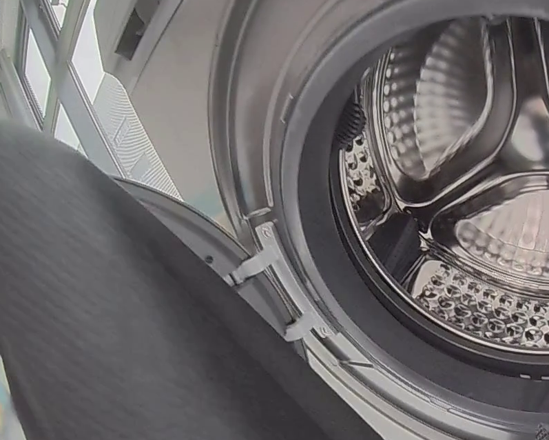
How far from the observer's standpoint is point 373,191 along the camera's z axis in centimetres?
55.9

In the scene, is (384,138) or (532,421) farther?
(384,138)

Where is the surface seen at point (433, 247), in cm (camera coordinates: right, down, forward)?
(25.7, 4.3, 54.0)

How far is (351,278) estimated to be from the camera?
327 millimetres

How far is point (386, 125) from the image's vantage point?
52.3 centimetres

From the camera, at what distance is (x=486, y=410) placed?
0.236m

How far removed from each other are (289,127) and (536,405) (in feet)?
0.940

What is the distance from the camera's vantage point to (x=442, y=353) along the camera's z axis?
308mm

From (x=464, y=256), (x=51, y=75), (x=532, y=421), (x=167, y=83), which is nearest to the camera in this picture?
(x=532, y=421)

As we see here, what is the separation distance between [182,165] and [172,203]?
2.68 inches

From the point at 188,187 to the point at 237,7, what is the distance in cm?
20.6

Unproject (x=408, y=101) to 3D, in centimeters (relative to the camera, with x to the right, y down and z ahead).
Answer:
(19.0, -17.7, 48.7)

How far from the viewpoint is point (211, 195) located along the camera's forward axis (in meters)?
0.364

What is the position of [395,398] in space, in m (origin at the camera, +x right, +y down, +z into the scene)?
(0.120, 0.187, 0.329)

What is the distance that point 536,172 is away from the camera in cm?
37.3

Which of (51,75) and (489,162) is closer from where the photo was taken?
(489,162)

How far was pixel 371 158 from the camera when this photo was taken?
549 millimetres

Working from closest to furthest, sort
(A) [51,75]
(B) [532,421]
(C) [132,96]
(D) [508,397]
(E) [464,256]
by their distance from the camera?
(B) [532,421]
(D) [508,397]
(C) [132,96]
(E) [464,256]
(A) [51,75]

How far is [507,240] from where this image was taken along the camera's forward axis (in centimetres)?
44.1

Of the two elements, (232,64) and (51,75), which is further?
(51,75)

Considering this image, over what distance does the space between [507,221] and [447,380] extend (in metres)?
0.282

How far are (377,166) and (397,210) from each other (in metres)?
0.081

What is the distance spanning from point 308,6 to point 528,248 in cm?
43.5
